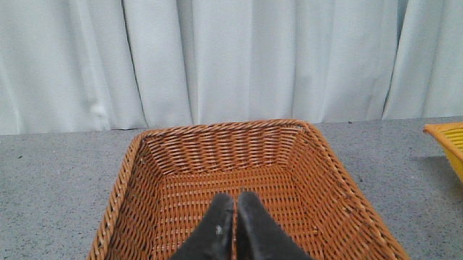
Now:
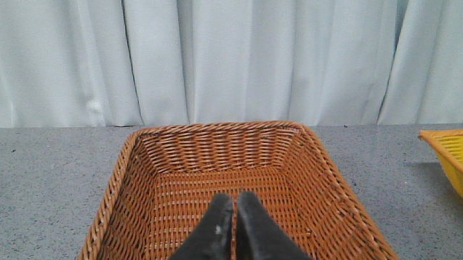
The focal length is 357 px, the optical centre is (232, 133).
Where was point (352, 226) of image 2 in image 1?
[359, 222]
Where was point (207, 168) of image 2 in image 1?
[212, 168]
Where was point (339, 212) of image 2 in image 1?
[345, 209]
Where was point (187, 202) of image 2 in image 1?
[193, 203]
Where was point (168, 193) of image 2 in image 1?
[174, 195]
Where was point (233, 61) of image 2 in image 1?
[235, 60]
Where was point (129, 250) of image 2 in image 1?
[137, 253]
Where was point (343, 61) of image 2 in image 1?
[345, 57]
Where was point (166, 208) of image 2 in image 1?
[172, 210]
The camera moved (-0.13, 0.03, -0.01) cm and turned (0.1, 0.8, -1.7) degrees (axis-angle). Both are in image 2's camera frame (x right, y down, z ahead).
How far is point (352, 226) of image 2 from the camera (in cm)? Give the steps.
Same point in image 1: (359, 222)
Lens distortion: small
Without the rotation = (359, 222) rotated by (-0.1, -0.8, 1.7) degrees = (351, 226)
Parallax in x = 351 - 352 = -1 px, too small to triangulate
Depth by eye ~ 32.1 cm
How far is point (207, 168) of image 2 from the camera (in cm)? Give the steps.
Same point in image 1: (212, 168)
Lens distortion: small
Without the rotation = (212, 168) rotated by (-0.1, -0.8, 1.7) degrees = (206, 168)
Parallax in x = 206 - 207 = -1 px, too small to triangulate
Depth by eye ~ 48.8 cm
